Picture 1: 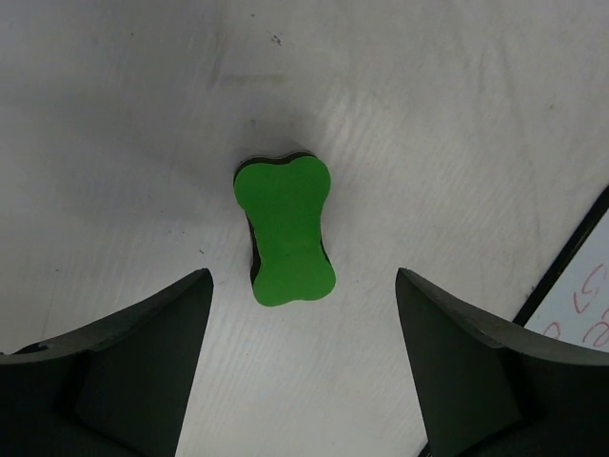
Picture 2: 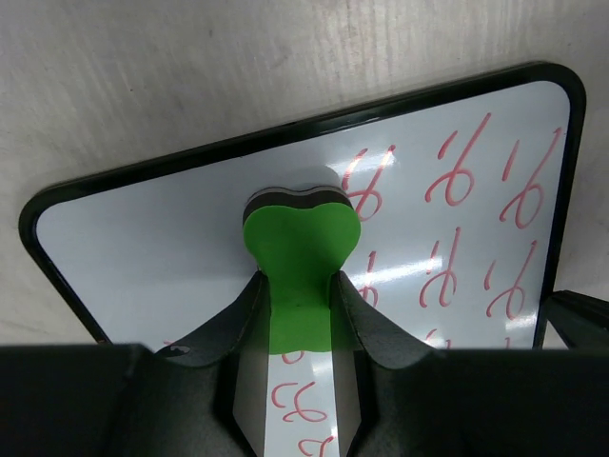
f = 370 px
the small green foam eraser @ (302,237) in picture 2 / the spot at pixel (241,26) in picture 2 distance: 7.0 cm
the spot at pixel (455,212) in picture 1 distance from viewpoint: 19.6 cm
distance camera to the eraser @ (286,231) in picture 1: 16.7 cm
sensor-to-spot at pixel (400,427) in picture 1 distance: 27.0 cm
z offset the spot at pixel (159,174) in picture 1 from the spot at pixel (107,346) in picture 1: 8.7 cm
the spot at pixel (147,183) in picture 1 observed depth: 16.5 cm
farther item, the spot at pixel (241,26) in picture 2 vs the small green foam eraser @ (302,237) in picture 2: the small green foam eraser @ (302,237) in picture 2
